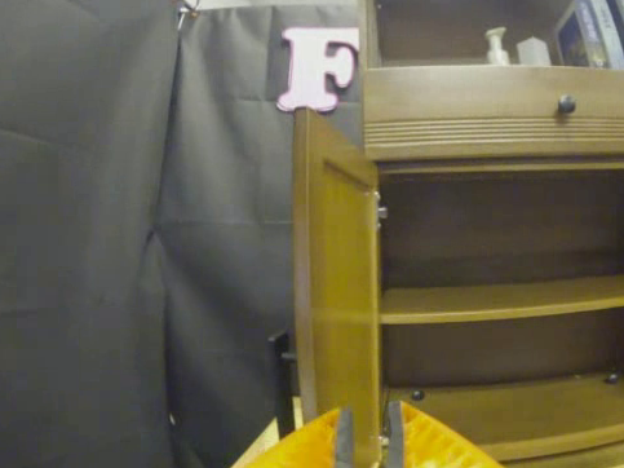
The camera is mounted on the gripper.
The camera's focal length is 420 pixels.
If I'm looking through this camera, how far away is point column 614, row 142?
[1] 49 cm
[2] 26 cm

1

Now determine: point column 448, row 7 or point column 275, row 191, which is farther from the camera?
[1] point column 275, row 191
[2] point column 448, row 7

1

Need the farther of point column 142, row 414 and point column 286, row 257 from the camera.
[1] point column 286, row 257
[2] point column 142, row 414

1

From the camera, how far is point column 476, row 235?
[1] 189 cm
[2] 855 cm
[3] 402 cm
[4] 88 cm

4

